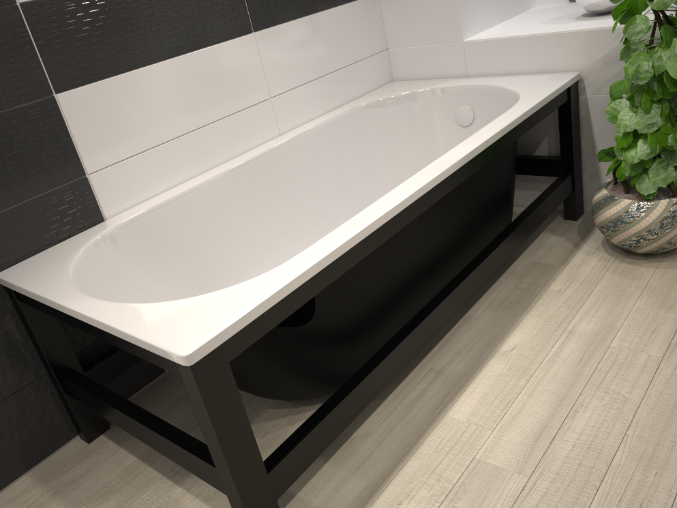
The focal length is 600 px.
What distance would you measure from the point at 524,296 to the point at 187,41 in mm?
1628

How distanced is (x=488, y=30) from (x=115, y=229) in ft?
6.82

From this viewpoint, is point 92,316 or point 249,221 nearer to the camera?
point 92,316

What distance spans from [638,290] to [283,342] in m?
1.40

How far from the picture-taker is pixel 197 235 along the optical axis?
2298mm

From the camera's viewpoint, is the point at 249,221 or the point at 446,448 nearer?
the point at 446,448

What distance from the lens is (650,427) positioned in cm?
168

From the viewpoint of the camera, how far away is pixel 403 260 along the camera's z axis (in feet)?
6.43

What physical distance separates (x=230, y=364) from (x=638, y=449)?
1.13m

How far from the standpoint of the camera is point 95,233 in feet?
6.62

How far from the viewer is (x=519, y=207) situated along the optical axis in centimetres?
310

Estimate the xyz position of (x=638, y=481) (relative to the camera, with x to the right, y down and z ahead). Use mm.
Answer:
(755, 573, 1541)

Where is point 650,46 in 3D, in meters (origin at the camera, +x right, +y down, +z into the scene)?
(1.12, -0.74, 2.14)

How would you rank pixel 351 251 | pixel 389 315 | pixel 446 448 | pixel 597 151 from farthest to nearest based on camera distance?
pixel 597 151
pixel 389 315
pixel 446 448
pixel 351 251

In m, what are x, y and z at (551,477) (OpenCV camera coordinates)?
(0.56, 0.59, 1.61)

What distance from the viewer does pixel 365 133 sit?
2.96 meters

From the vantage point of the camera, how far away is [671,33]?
2.09 m

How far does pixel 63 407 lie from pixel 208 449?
33.6 inches

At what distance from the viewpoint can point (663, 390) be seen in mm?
1792

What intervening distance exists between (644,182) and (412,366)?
1.13 metres

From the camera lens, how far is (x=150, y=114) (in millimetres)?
2194

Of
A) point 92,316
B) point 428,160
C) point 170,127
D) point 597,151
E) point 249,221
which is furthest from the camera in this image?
point 428,160

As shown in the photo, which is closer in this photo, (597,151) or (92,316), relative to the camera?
(92,316)
